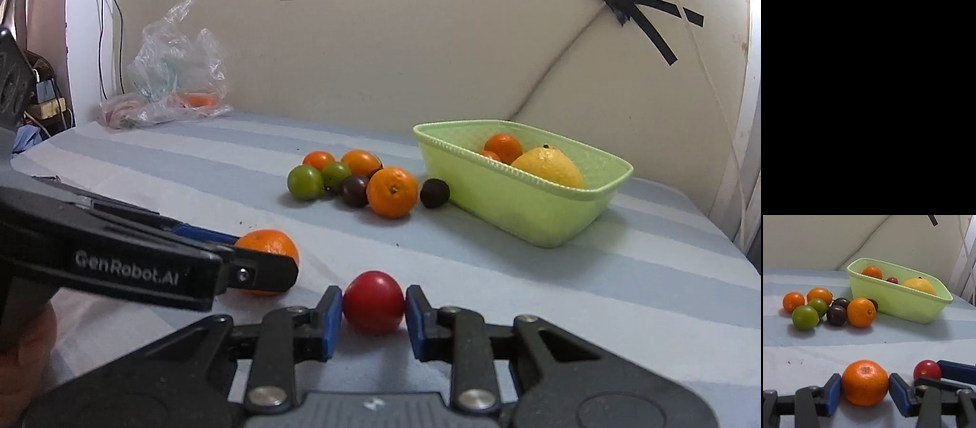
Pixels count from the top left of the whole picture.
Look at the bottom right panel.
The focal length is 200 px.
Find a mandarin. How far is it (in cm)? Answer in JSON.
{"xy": [865, 383], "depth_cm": 13.8}
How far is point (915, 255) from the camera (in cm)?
56.1
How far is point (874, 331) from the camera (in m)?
0.259
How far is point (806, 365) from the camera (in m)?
0.179
